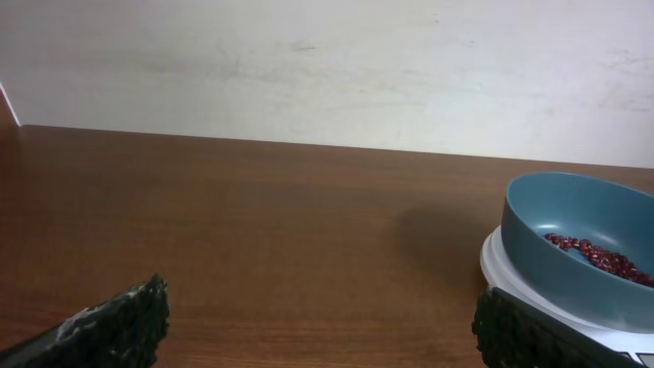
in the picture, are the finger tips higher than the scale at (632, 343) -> yes
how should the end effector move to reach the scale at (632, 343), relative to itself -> right 24.7 cm; down 16.1 cm; forward 11.3 cm
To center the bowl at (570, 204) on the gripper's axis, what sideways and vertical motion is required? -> right 26.2 cm; down 10.3 cm
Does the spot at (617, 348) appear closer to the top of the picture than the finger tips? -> no
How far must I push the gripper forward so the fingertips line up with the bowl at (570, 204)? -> 23.8 cm
